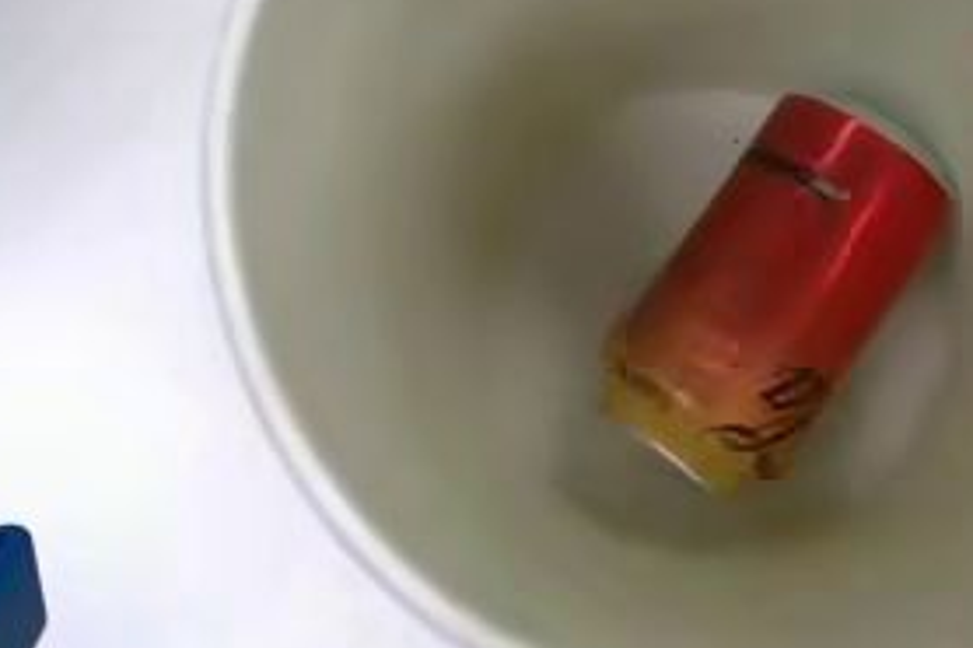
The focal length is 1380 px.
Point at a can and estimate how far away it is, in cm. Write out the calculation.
Position in the image: (778, 292)
Edge pixels: (661, 454), (886, 133)
Size in the image = sqrt((886 - 661)^2 + (454 - 133)^2) = 392 px
Real size: about 11.7 cm
Depth = focal length * real size / size in the image = 1380 * 11.7 / 392 = 41.2 cm
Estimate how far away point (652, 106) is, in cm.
48.5
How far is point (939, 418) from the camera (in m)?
0.425
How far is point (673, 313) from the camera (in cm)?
41.6
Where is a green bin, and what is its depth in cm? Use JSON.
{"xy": [785, 639], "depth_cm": 28.2}
